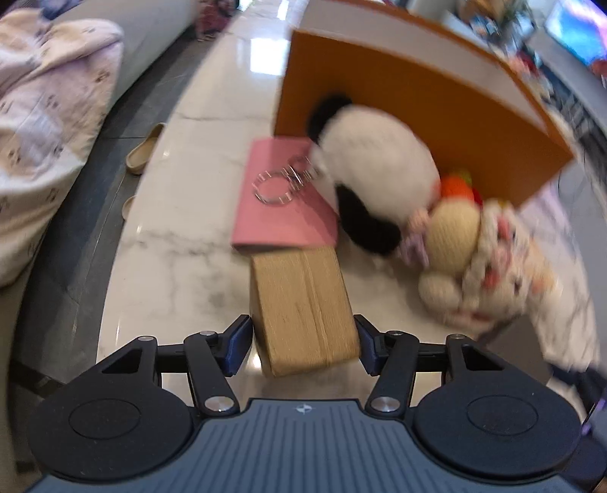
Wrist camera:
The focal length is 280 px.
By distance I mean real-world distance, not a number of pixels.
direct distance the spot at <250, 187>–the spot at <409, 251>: 10.9 centimeters.
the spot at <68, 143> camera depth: 38.2 centimeters.
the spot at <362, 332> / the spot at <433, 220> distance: 8.2 centimeters.
